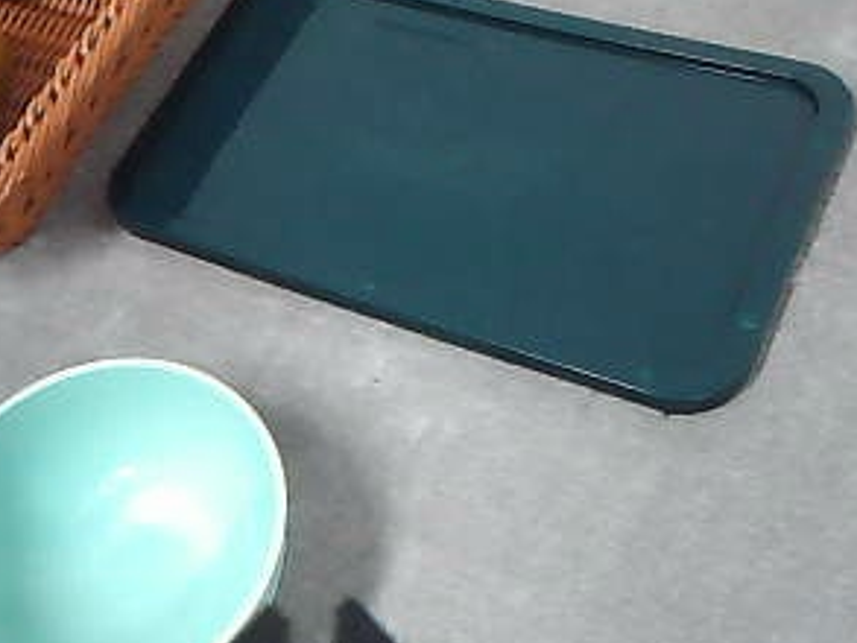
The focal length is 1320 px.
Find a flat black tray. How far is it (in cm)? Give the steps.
Location: (484, 176)
Opposite edges: (192, 61), (801, 259)
Size in the image = sqrt((801 - 192)^2 + (259 - 61)^2) = 640 px
True size ≈ 27.0 cm
Depth = focal length * true size / size in the image = 1320 * 27.0 / 640 = 55.7 cm
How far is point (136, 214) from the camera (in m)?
0.544
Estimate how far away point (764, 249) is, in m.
0.478
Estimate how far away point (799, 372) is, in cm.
45.5
